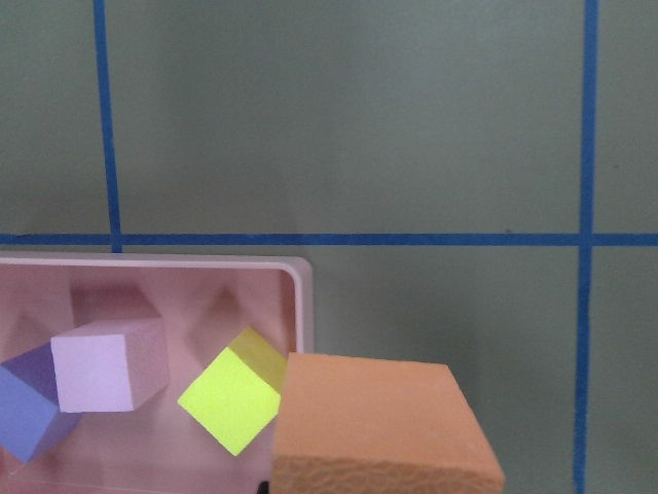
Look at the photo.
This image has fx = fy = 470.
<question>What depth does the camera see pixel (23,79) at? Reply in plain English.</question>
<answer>It's roughly 44.6 centimetres from the lens.</answer>
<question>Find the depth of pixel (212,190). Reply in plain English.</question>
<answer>Depth: 42.9 centimetres.</answer>
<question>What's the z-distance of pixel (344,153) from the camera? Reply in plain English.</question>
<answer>40.9 centimetres or so.</answer>
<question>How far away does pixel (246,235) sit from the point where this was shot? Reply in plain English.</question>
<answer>Depth: 42.8 centimetres.</answer>
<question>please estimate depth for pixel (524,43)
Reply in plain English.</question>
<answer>Estimated at 38.0 centimetres.</answer>
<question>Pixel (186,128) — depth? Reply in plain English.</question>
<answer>About 42.7 centimetres.</answer>
